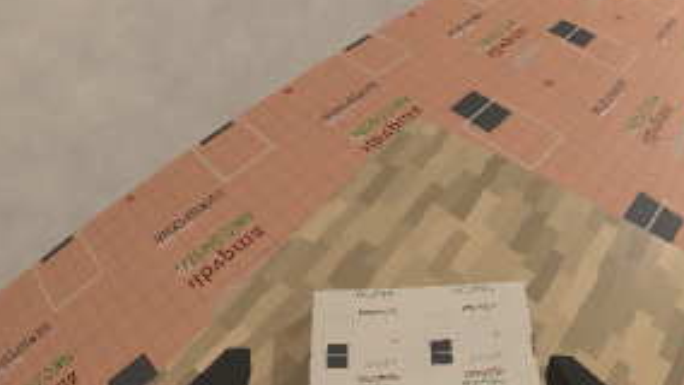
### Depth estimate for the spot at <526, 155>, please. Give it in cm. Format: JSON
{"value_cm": 47.2}

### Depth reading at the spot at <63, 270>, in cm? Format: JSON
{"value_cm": 44.0}

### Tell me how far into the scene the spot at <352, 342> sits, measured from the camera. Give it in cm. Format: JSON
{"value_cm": 34.5}

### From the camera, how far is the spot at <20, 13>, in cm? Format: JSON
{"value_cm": 43.0}

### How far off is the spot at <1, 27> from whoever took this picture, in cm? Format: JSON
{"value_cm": 42.2}

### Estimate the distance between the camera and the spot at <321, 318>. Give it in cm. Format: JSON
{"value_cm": 35.9}

